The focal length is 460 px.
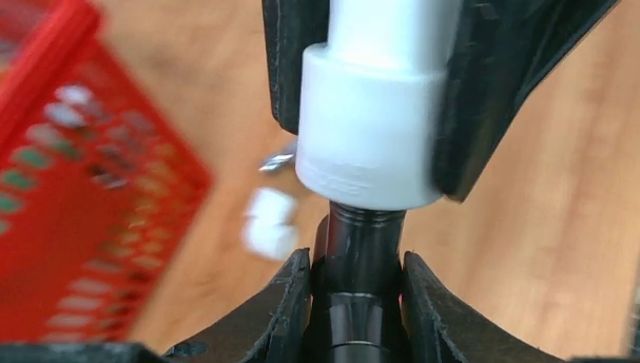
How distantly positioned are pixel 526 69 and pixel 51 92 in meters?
0.267

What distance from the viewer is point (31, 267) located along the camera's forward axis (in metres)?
0.314

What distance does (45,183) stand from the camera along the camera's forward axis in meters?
0.299

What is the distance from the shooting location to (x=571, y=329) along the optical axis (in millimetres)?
337

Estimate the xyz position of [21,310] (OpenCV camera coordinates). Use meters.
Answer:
(-0.200, 0.088, 0.320)

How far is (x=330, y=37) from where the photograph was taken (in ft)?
0.301

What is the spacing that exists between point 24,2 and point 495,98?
358 millimetres

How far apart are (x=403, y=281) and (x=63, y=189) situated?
10.61 inches

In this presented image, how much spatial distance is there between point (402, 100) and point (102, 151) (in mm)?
295

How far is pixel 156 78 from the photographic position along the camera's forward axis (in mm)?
566

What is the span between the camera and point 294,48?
97 mm

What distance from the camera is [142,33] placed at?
23.73 inches

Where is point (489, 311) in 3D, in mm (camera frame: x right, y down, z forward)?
(141, 108, 361)

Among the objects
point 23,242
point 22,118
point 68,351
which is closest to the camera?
point 68,351

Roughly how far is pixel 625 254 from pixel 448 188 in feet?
1.132

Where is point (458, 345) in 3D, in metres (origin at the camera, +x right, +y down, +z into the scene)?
(0.024, 0.028, 0.075)

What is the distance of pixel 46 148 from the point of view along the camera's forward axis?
0.954 feet

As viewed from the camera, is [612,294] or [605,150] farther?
[605,150]

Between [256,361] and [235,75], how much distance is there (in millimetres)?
494

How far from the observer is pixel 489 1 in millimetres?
72

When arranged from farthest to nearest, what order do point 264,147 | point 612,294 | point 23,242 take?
point 264,147
point 612,294
point 23,242

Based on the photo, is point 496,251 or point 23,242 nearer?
point 23,242
